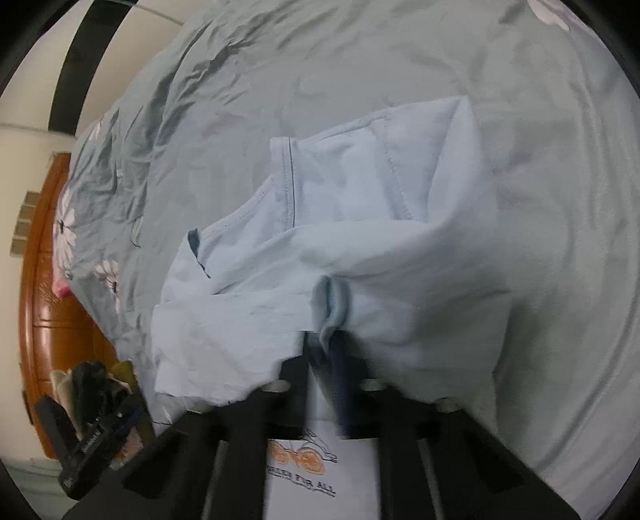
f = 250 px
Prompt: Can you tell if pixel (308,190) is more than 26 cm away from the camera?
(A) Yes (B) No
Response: (B) No

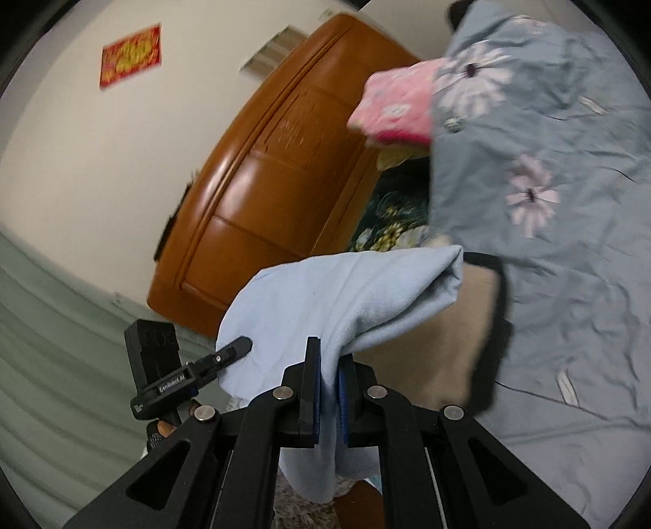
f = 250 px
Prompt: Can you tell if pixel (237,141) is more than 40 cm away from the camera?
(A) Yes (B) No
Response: (A) Yes

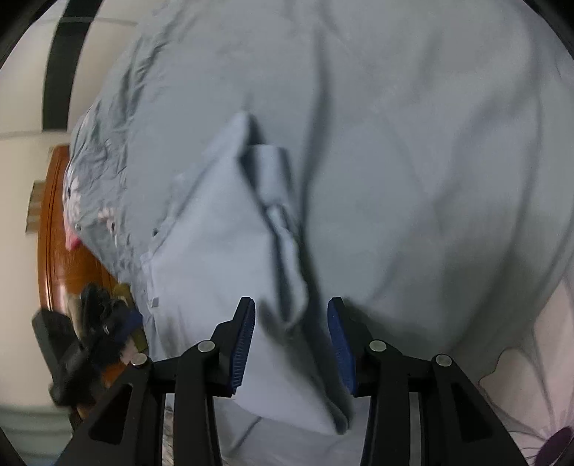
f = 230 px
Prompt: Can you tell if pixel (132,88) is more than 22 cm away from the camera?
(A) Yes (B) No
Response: (A) Yes

